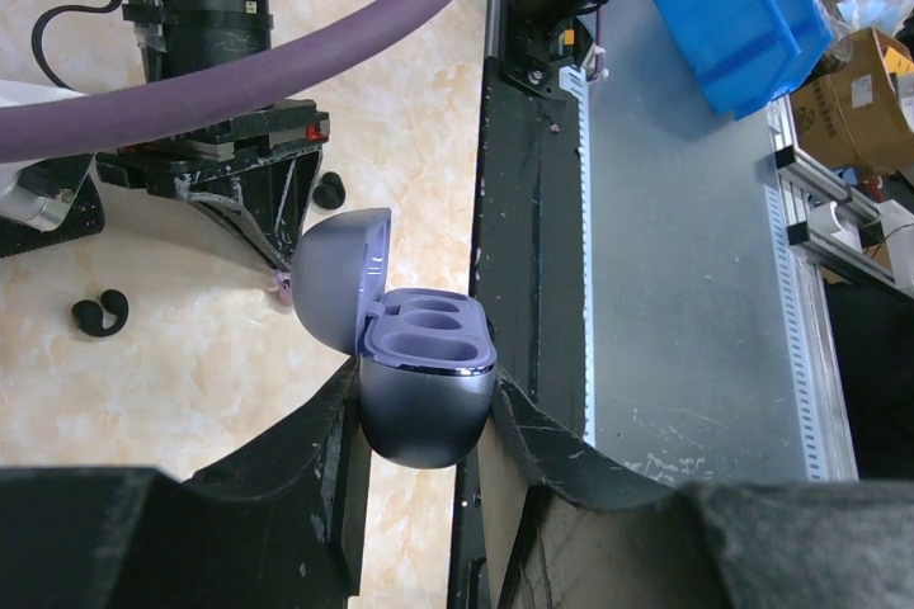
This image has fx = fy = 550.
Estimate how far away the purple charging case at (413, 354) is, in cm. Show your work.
Actual size ≈ 5.6 cm
Endpoints: (336, 216), (468, 452)
Size in pixels = √((468 − 336)² + (452 − 216)²) = 270 px
Distance = focal length × actual size ÷ size in pixels = 550 × 5.6 ÷ 270 = 11.4 cm
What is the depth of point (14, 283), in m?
0.27
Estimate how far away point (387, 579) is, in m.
0.34
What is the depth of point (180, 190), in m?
0.23
